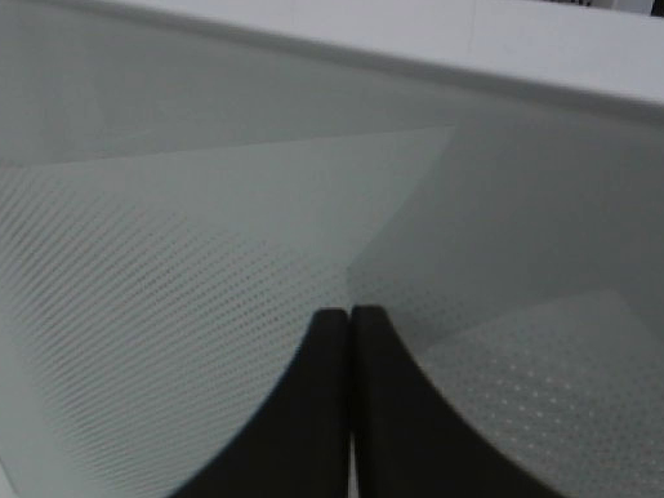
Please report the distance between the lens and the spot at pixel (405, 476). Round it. About 3 inches.
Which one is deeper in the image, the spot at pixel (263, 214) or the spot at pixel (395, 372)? The spot at pixel (263, 214).
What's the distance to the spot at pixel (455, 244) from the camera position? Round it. About 4 inches.
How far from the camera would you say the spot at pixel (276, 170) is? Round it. About 5 inches.
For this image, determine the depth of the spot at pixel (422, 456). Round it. About 3 inches.
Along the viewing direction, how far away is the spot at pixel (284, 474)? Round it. About 3 inches.
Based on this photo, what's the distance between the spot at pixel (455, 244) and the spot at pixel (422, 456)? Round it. About 2 inches.
